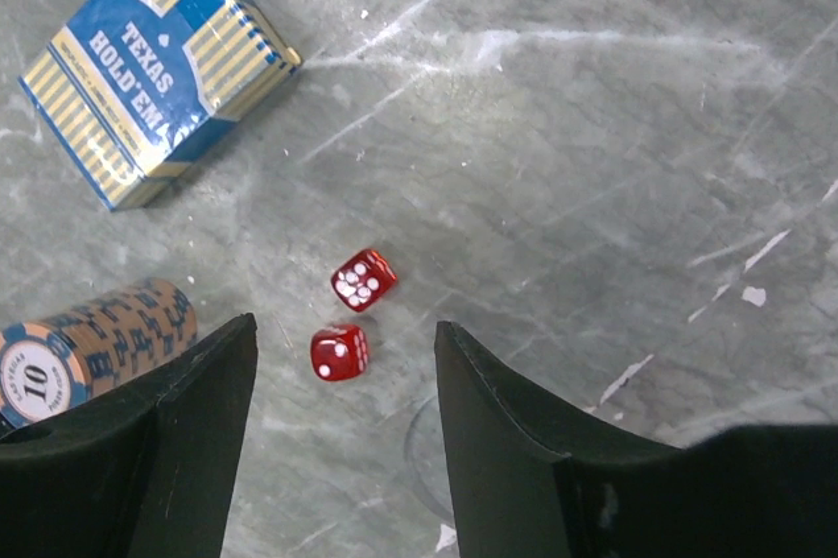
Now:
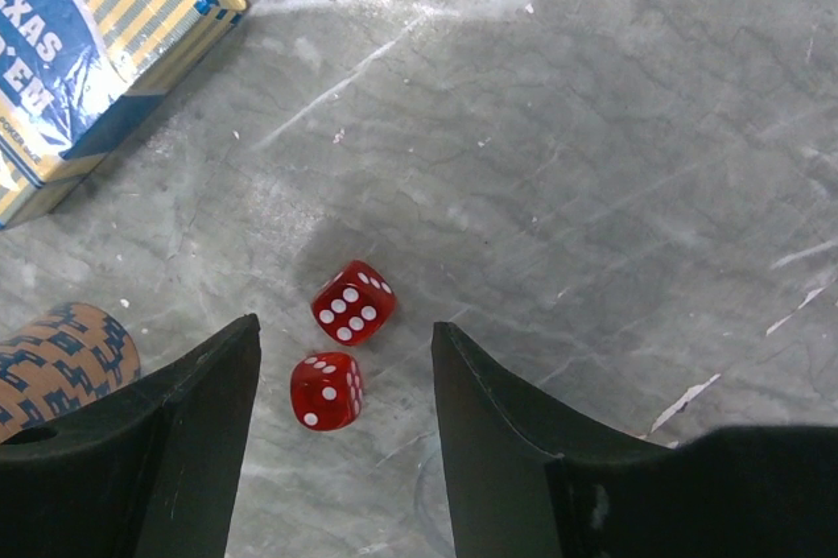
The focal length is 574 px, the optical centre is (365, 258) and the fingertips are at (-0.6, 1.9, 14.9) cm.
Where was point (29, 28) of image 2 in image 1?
[153, 70]
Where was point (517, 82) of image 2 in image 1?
[491, 119]
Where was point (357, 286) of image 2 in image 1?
[365, 264]
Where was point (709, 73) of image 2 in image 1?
[631, 116]
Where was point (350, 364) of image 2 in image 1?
[358, 332]
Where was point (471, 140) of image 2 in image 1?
[457, 161]
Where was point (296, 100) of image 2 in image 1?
[331, 129]
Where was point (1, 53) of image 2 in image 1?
[132, 86]
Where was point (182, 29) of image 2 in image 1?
[255, 73]
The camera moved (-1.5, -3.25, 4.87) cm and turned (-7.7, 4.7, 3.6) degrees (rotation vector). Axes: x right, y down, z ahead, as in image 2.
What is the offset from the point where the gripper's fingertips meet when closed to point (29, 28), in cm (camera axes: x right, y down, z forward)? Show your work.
Match in image 1: (153, 70)
Lens distortion: small
With the camera's turn undone = (153, 70) rotated by (7.7, -4.7, -3.6) degrees = (69, -12)
Parallax in x = 69 − 29 = 40 px
Pixels from centre = 69 − 365 = -296 px
Depth = (focal length × move right − pixels from centre × move ahead) / parallax = (574 × (-1.5) − (-296) × 4.87) / 40 = (-861 − (-1441.52)) / 40 = 580.52 / 40 = 14.5 cm
Right of the camera = (x − centre x) × depth / focal length = (29 − 365) × 14.5 / 574 = -8.5 cm
Down from the camera = (y − centre y) × depth / focal length = (28 − 258) × 14.5 / 574 = -5.8 cm
Offset = (right, down, depth) − fingertips = (-8.5, -5.8, 14.5) − (-0.6, 1.9, 14.9) = (-7.9, -7.7, -0.4) cm
Is that point where the fingertips would close? no
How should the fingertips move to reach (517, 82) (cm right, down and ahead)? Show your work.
Match in image 1: (491, 119)
Lens distortion: small
With the camera's turn undone = (491, 119) rotated by (7.7, -4.7, -3.6) degrees = (435, 30)
Parallax in x = 435 − 517 = -82 px
Pixels from centre = 435 − 365 = 70 px
Depth = (focal length × move right − pixels from centre × move ahead) / parallax = (574 × (-1.5) − 70 × 4.87) / (-82) = (-861 − 340.9) / (-82) = -1201.9 / (-82) = 14.7 cm
Right of the camera = (x − centre x) × depth / focal length = (517 − 365) × 14.7 / 574 = 3.9 cm
Down from the camera = (y − centre y) × depth / focal length = (82 − 258) × 14.7 / 574 = -4.5 cm
Offset = (right, down, depth) − fingertips = (3.9, -4.5, 14.7) − (-0.6, 1.9, 14.9) = (4.5, -6.4, -0.2) cm
Is that point where the fingertips would close? no
